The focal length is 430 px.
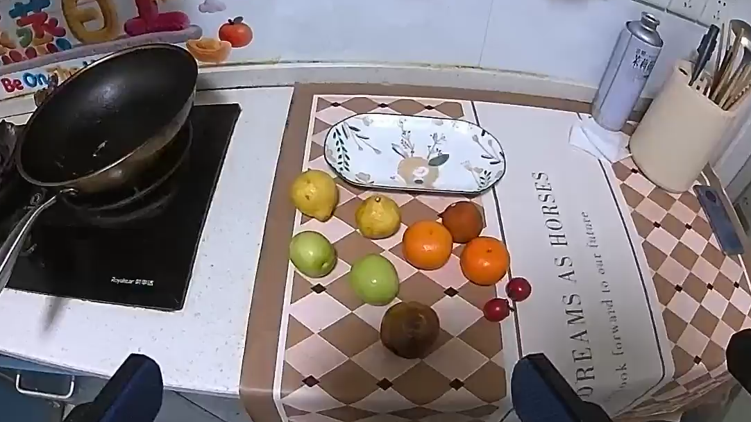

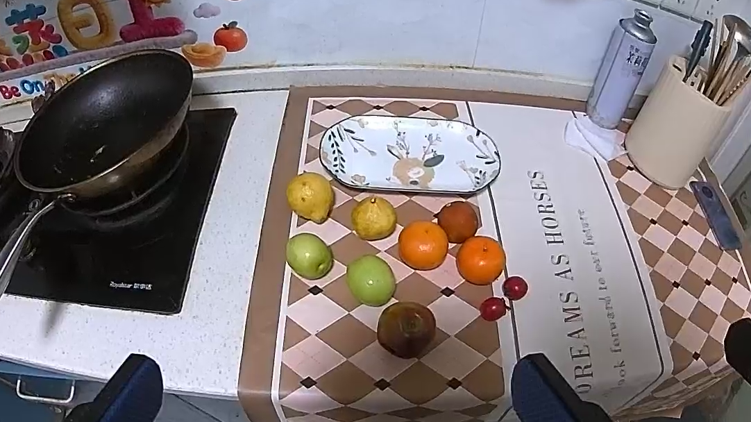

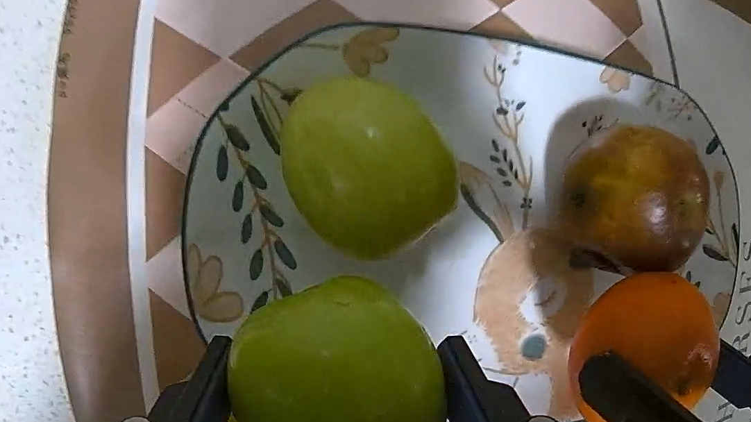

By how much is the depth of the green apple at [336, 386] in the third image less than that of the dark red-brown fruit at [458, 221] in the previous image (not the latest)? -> 440 millimeters
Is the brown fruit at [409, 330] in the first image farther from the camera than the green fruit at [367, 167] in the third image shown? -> yes
